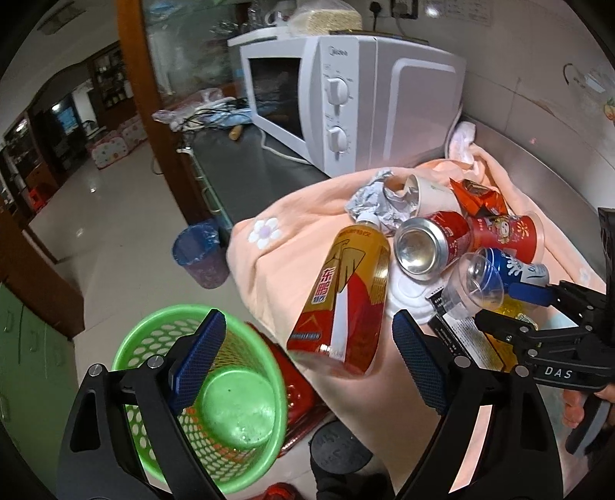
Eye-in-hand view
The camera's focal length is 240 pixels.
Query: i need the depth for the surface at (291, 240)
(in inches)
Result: Close to 12.2 in.
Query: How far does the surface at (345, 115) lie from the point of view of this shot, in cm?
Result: Around 27.2 cm.
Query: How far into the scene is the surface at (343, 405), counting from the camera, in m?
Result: 0.198 m.
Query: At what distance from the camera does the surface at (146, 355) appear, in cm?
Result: The depth is 27.7 cm.
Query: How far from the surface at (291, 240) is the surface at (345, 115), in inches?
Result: It's about 7.2 in.
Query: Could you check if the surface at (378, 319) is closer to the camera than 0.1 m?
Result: No
